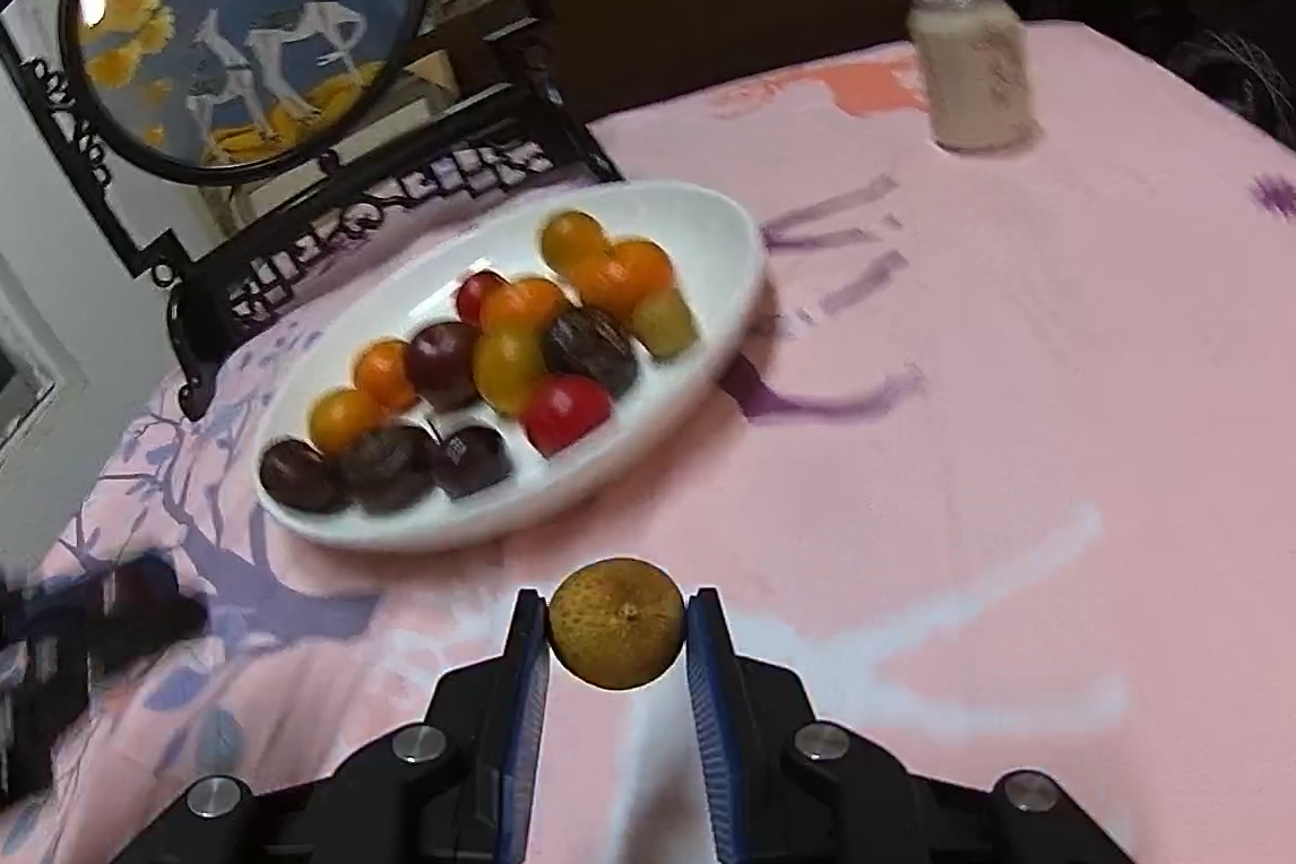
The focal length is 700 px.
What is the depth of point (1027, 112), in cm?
31.7
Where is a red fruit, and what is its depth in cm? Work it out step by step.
Location: (566, 408)
Edge pixels: (527, 433), (600, 385)
Size in pixels = sqrt((600 - 527)^2 + (433 - 385)^2) = 87 px
True size: about 3.1 cm
Depth = focal length * true size / size in pixels = 700 * 3.1 / 87 = 24.9 cm
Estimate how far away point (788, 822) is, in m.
0.066
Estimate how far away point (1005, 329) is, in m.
0.230
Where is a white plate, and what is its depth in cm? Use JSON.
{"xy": [710, 235], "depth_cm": 31.9}
